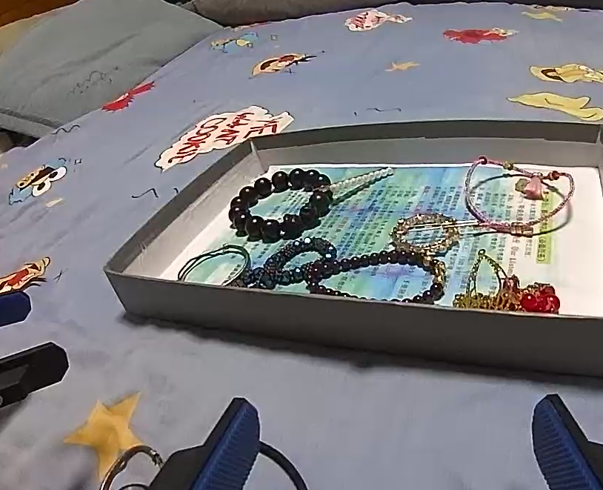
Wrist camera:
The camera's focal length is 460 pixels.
Give an estimate of the distance between the spot at pixel (65, 196) and the spot at pixel (270, 217). In cm, please.
33.2 centimetres
Give an estimate of the distance between the spot at pixel (138, 153) and the spot at pixel (161, 145). In cm, please.
3.4 centimetres
Give an estimate of the distance between the spot at pixel (214, 118) and the spot at pixel (100, 77). In cm, please.
48.8 centimetres
i need the depth for the spot at pixel (214, 118)
In cm, please.
57.4 centimetres
Guess how far the spot at pixel (375, 150) is from the lens. In cm, please.
35.0 centimetres
What is the depth value of the spot at pixel (270, 217)? In cm, please.
33.5 centimetres
Is the spot at pixel (100, 77) less than 200 centimetres out from the lens? Write 1 for yes and 0 for no.
1
Work out how far the spot at pixel (65, 196) is from the camera's viewpoint. In cm, please.
51.6 centimetres
